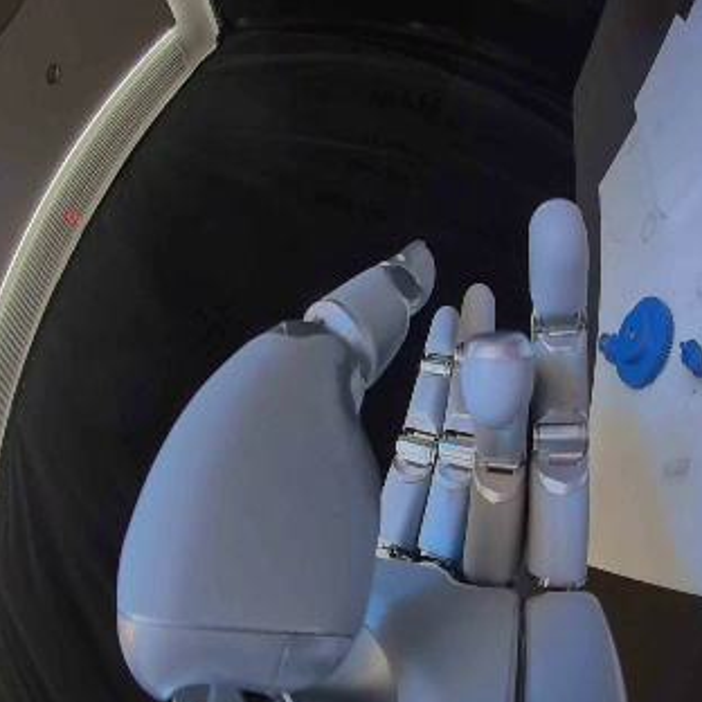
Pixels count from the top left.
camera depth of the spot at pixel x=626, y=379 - 18 centimetres
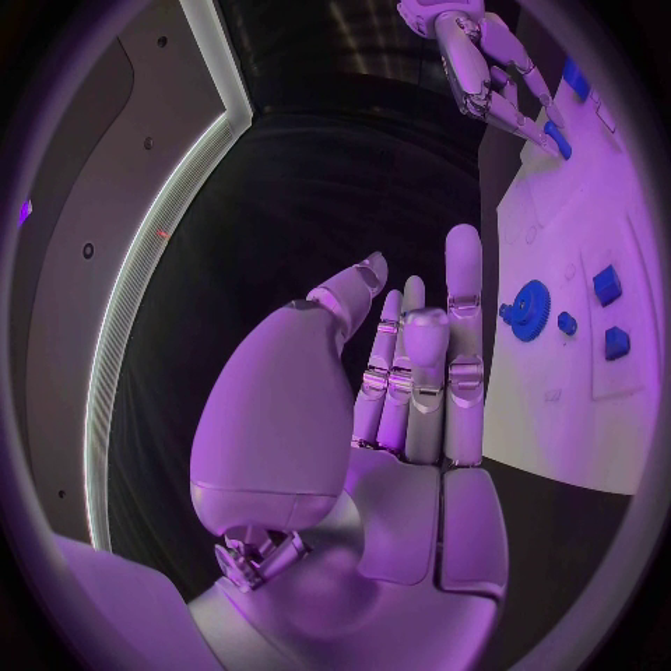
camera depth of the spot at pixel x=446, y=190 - 66 centimetres
